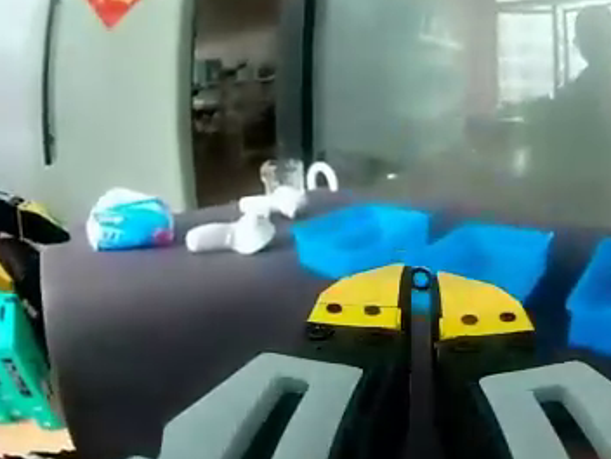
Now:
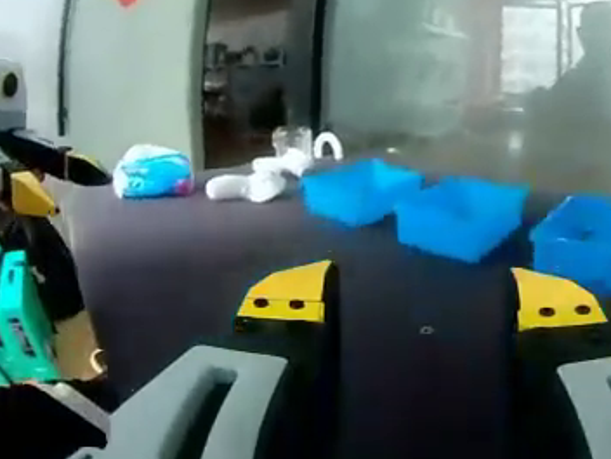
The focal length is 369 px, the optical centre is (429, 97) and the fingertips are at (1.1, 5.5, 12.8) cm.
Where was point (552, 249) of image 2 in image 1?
[590, 321]
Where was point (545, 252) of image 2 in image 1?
[584, 325]
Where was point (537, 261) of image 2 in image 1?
[570, 328]
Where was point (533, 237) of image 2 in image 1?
[570, 305]
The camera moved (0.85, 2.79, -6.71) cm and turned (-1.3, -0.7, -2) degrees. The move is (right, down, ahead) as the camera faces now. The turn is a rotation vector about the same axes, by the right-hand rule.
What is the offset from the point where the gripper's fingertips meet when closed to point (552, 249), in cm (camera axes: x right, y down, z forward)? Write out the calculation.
Match in image 1: (590, 321)
Lens distortion: too large to triangulate
Estimated depth: about 31.8 cm
Right of the camera: about 11.8 cm
Down from the camera: about 14.6 cm
Offset = (right, down, depth) - fingertips = (11.8, 14.6, 31.8) - (1.1, 5.5, 12.8) = (10.7, 9.1, 19.0) cm
Between the fingers? no
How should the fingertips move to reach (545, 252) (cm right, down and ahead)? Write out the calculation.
Match in image 1: (584, 325)
Lens distortion: too large to triangulate
Estimated depth: about 32.4 cm
Right of the camera: about 11.3 cm
Down from the camera: about 15.2 cm
Offset = (right, down, depth) - fingertips = (11.3, 15.2, 32.4) - (1.1, 5.5, 12.8) = (10.2, 9.7, 19.6) cm
Between the fingers? no
